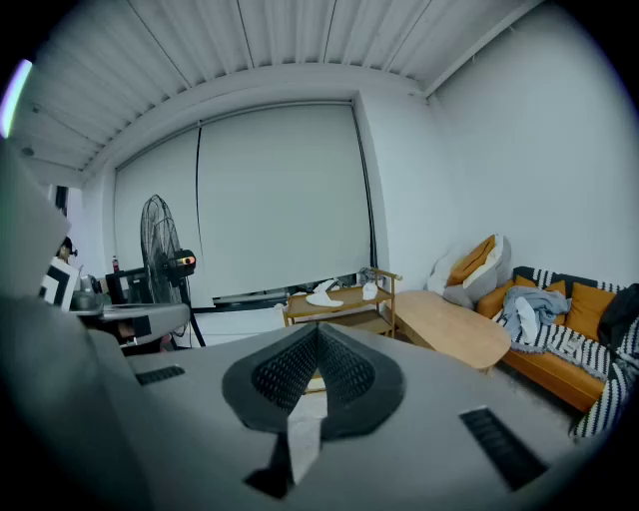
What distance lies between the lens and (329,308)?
80.7 centimetres

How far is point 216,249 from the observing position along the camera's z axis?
124.6 centimetres

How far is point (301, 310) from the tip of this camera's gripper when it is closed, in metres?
0.776

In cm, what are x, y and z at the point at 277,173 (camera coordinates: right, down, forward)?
(-41.5, -73.7, 127.6)

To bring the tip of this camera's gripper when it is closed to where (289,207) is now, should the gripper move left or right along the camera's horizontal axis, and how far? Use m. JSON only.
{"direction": "left", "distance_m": 0.292}

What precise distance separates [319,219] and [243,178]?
0.830m

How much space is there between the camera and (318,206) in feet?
4.517

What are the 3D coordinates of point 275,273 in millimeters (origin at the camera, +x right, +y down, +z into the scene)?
(-437, 208, 1366)

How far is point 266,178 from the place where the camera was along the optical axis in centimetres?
126.5

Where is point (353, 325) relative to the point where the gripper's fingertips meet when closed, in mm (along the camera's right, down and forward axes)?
(229, 454, 846)

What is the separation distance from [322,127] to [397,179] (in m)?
0.928

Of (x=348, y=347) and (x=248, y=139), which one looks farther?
(x=248, y=139)

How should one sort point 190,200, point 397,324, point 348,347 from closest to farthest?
point 348,347 < point 397,324 < point 190,200

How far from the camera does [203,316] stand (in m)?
1.288

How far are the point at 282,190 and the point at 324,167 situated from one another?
47.4 centimetres

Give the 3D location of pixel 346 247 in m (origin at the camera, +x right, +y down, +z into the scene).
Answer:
(0.255, -0.049, 1.481)

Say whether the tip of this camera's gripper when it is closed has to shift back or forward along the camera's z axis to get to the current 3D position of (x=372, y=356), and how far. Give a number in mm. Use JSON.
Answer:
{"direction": "back", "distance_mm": 45}

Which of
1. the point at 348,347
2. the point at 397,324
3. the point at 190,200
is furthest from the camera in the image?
the point at 190,200

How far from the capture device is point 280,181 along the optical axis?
4.232ft

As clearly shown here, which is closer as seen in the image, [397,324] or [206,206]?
[397,324]

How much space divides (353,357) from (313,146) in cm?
165.4

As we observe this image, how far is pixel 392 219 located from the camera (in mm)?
1229

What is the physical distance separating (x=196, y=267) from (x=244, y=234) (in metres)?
0.621

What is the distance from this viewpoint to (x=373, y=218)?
144.6 centimetres

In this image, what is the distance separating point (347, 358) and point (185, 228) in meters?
1.772

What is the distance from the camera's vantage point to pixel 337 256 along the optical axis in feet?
4.842

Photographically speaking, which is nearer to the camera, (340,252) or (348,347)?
(348,347)
